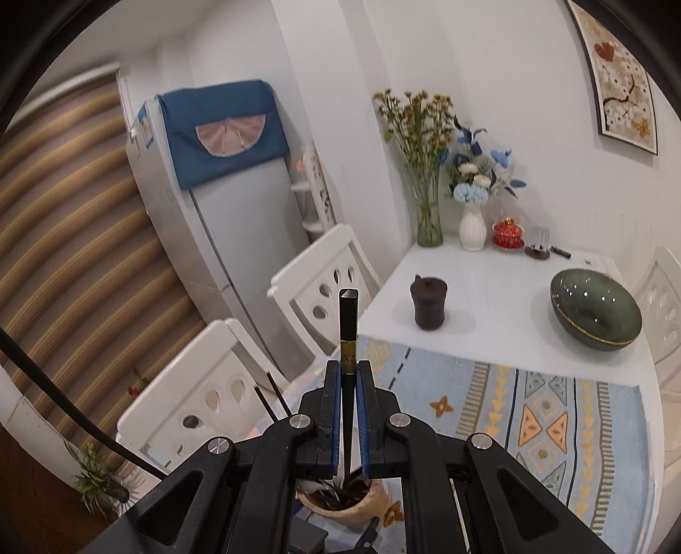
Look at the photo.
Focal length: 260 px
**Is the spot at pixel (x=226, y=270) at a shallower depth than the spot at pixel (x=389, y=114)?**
no

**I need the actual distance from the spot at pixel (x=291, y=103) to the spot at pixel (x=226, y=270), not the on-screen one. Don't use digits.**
seventy-five centimetres

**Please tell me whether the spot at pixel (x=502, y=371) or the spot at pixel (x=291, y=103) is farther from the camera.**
the spot at pixel (x=291, y=103)

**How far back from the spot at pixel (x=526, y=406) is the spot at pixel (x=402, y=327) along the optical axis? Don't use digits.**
twenty-four centimetres

